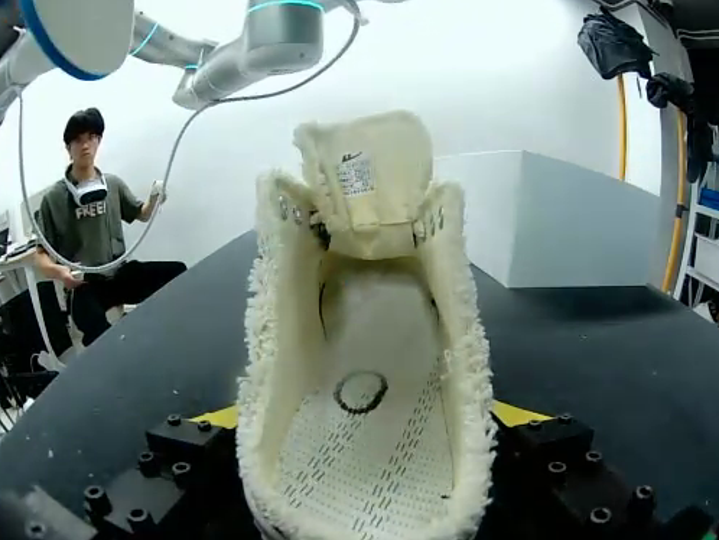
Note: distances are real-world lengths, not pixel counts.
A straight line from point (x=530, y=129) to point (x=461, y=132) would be 0.4 m long.
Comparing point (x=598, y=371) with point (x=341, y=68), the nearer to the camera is point (x=598, y=371).
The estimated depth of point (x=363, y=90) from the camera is 1.4 m.
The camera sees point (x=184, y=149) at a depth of 1.4 m.
